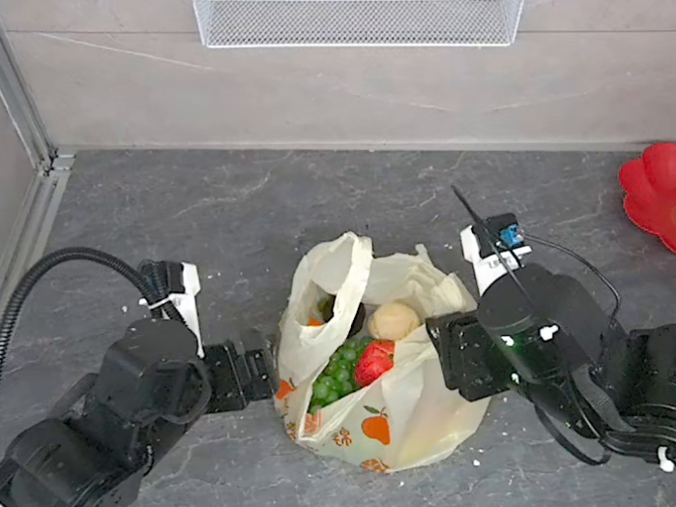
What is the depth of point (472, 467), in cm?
88.1
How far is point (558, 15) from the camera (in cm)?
105.6
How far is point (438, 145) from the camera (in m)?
1.245
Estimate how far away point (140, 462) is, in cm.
52.1
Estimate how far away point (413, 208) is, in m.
1.149
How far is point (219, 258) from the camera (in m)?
1.087
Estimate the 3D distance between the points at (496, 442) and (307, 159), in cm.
56.6
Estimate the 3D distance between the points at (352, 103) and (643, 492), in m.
0.713
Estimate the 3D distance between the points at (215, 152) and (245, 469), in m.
0.558
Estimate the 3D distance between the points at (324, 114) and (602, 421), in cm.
84.2
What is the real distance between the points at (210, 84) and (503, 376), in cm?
77.4
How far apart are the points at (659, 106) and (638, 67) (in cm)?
10.7
